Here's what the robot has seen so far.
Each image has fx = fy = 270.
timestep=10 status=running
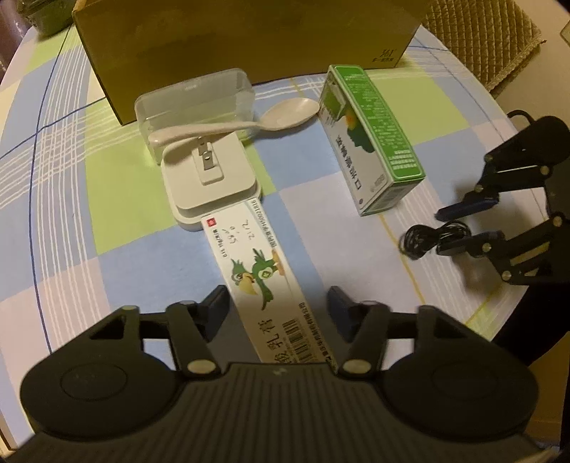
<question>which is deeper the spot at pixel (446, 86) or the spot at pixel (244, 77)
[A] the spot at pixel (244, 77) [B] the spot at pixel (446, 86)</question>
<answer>[B] the spot at pixel (446, 86)</answer>
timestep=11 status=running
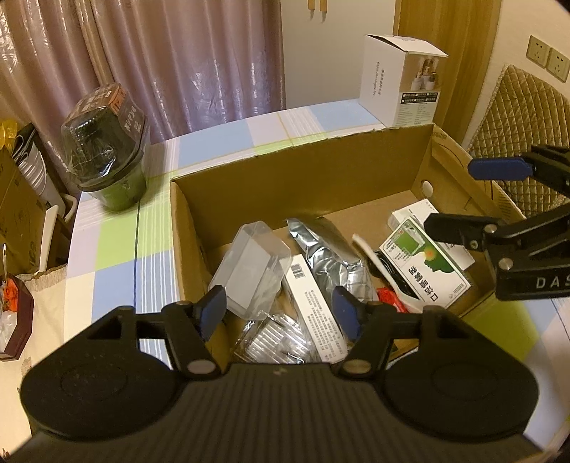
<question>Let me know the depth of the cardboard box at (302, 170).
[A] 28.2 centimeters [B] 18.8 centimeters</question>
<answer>[A] 28.2 centimeters</answer>
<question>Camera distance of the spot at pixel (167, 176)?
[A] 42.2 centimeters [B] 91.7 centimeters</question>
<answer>[A] 42.2 centimeters</answer>
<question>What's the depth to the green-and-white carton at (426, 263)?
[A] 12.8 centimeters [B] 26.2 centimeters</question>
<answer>[B] 26.2 centimeters</answer>
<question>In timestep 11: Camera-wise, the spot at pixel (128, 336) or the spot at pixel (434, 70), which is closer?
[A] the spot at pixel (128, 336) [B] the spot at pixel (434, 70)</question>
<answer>[A] the spot at pixel (128, 336)</answer>
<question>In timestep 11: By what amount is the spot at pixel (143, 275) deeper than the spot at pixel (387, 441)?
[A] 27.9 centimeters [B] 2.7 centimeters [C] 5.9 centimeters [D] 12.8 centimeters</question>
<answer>[A] 27.9 centimeters</answer>
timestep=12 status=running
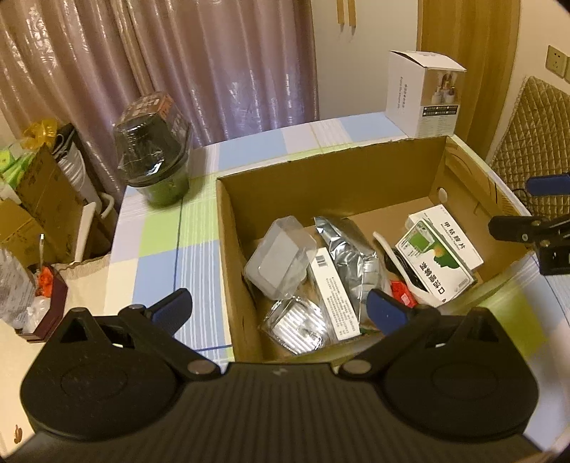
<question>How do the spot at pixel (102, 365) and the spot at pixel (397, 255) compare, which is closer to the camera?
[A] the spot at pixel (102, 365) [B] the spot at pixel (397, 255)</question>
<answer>[A] the spot at pixel (102, 365)</answer>
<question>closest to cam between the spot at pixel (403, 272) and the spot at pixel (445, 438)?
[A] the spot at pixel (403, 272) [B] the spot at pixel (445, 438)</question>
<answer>[B] the spot at pixel (445, 438)</answer>
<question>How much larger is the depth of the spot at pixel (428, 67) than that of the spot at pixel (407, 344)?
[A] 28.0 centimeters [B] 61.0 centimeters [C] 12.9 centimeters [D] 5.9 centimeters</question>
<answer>[A] 28.0 centimeters</answer>
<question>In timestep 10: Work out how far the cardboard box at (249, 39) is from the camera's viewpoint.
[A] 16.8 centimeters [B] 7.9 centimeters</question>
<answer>[A] 16.8 centimeters</answer>
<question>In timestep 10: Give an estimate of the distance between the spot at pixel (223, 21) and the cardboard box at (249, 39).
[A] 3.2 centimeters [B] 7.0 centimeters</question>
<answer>[A] 3.2 centimeters</answer>
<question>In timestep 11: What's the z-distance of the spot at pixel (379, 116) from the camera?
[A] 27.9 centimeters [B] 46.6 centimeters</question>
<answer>[B] 46.6 centimeters</answer>
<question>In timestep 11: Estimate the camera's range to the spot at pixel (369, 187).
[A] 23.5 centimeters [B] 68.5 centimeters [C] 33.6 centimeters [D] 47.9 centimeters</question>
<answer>[C] 33.6 centimeters</answer>
